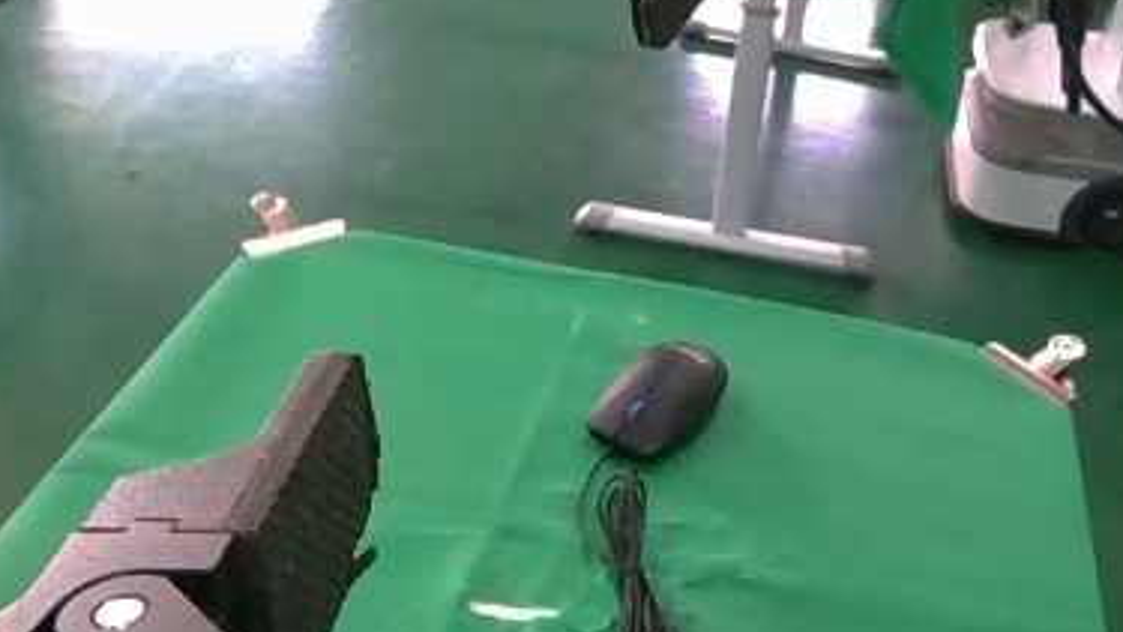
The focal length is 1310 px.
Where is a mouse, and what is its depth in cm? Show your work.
Position in the image: (669, 387)
Edge pixels: (626, 367), (694, 435)
Apparent size = √((694 − 626)² + (435 − 367)²) = 96 px
True size ≈ 5.7 cm
Distance = focal length × true size ÷ apparent size = 1310 × 5.7 ÷ 96 = 77.8 cm
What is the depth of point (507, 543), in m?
0.689
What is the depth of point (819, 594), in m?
0.683
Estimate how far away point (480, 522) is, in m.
0.699
